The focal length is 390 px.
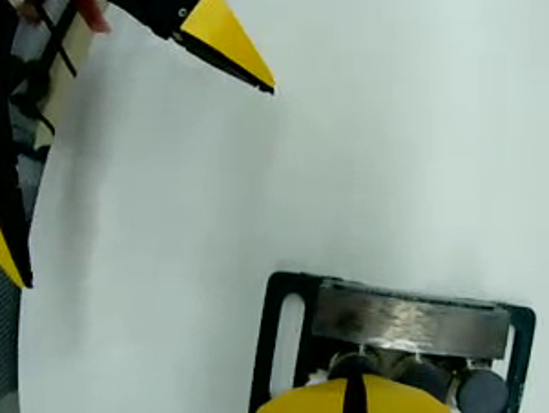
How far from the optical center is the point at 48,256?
230mm

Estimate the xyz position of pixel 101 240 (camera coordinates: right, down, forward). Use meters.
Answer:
(-0.107, 0.021, 0.220)

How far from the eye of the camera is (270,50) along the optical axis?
8.66 inches

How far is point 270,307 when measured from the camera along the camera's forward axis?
0.18m

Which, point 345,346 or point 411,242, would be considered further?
point 411,242

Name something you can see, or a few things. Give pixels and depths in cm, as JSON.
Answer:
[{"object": "vise", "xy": [409, 320], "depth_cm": 13.5}, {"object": "stoppered vial", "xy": [482, 391], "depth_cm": 10.6}]

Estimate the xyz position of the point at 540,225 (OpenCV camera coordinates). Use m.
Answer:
(0.136, 0.011, 0.166)

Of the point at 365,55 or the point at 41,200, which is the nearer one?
the point at 365,55

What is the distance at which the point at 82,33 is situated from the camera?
4.123 ft

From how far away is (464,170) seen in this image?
0.18 metres

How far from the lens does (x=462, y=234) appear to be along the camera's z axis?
175 millimetres

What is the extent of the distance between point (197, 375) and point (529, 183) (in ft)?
0.67

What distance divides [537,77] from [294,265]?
7.00 inches

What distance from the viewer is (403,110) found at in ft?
0.64

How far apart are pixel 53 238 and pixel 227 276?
0.13m

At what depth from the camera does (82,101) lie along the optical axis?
248mm

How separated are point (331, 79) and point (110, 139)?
5.66 inches

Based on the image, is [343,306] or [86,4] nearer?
[343,306]
